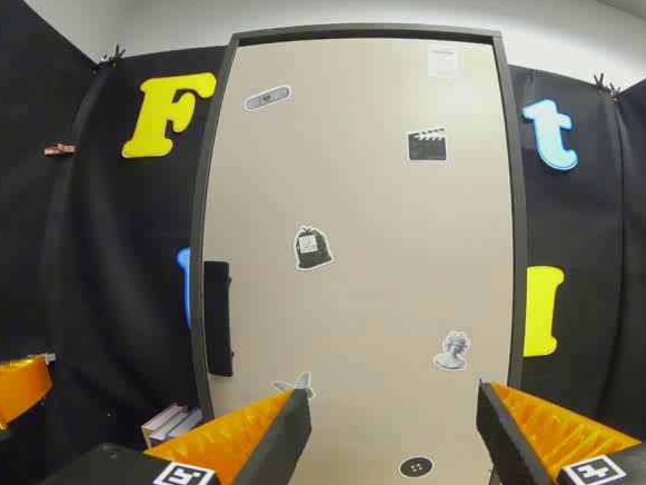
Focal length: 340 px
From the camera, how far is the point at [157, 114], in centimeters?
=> 75.4
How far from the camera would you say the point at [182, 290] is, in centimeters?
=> 79.0
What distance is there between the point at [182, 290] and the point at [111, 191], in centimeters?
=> 35.1
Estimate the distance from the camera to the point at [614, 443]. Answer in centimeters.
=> 5.2
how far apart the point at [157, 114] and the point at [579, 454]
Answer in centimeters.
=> 99.9
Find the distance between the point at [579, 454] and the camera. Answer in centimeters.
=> 5.6
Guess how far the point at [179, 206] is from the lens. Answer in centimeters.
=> 77.9
